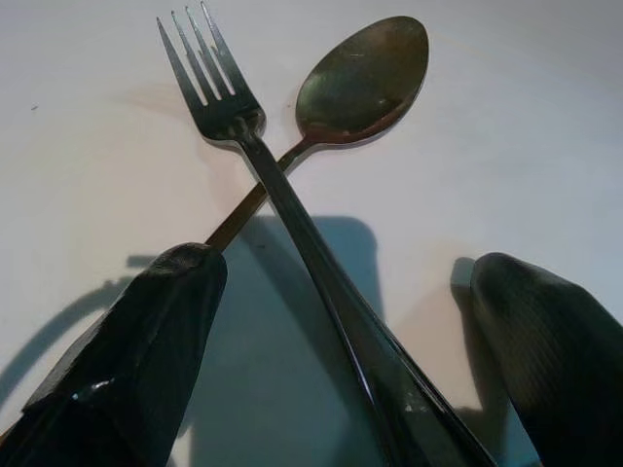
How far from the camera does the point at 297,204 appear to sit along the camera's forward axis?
117 millimetres

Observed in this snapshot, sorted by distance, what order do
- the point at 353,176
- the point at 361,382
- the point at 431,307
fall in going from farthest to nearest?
1. the point at 353,176
2. the point at 431,307
3. the point at 361,382

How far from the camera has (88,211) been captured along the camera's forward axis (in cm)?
13.1

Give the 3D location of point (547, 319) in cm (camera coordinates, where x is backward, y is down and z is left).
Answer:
(-7.1, 1.5, -4.2)

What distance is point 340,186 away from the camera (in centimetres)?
13.0

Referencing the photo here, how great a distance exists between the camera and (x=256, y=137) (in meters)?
0.14

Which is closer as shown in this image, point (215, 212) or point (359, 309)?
point (359, 309)

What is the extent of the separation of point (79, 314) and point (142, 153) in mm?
62

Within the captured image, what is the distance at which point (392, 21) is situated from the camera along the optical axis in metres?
0.16

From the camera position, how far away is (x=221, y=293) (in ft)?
0.33

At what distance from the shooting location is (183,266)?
0.272 ft

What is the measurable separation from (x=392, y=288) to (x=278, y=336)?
34 millimetres

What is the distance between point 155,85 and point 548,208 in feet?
0.50

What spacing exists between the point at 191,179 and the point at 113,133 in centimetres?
4.3

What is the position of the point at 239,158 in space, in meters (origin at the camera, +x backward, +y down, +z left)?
(-0.138, -0.026, 0.026)

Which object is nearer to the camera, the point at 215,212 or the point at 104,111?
the point at 215,212

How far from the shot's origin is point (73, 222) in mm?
130

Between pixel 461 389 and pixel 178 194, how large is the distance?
10.2 centimetres

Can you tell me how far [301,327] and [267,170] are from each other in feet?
0.17

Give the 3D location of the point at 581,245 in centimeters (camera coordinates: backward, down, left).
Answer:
(-11.4, 0.3, -7.7)

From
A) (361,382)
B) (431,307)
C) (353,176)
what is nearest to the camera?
(361,382)

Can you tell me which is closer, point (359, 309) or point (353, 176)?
point (359, 309)

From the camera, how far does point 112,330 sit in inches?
2.54
